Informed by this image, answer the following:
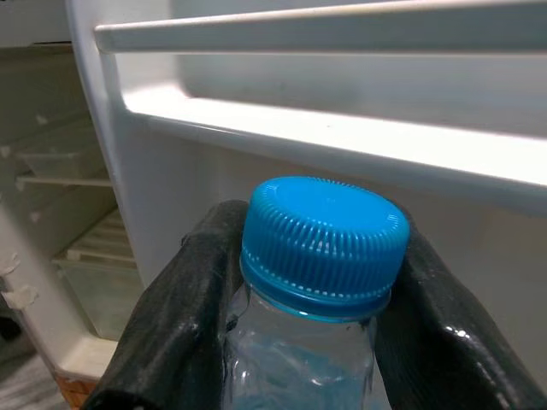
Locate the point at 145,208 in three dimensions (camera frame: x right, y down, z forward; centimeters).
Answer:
(-9.7, 0.6, 26.6)

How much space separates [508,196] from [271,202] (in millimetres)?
73

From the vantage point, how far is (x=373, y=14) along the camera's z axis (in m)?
0.105

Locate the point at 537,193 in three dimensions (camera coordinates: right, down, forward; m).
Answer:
(0.071, -0.002, 0.090)

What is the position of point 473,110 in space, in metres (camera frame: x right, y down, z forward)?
(0.092, -0.041, 0.155)

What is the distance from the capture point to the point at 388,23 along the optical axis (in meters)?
0.104

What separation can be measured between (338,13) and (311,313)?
0.097 meters

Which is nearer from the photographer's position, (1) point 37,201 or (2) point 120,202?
(2) point 120,202

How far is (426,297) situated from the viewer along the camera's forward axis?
0.059 meters

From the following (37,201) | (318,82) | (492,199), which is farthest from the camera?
(37,201)

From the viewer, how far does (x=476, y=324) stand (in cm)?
5.7

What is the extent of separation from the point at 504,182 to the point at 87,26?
22.8cm

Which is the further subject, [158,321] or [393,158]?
[393,158]

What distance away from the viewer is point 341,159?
13.0 cm

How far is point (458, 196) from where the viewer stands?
10.8 cm

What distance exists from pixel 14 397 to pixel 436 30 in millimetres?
1265

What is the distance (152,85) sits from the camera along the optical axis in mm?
236

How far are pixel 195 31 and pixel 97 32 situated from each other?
85mm

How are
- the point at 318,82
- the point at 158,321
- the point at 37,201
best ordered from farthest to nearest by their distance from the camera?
1. the point at 37,201
2. the point at 318,82
3. the point at 158,321

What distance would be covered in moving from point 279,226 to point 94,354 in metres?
0.855

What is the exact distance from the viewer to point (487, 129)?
154 mm

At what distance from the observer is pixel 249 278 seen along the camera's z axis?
0.067m

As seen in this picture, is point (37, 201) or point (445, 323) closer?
point (445, 323)
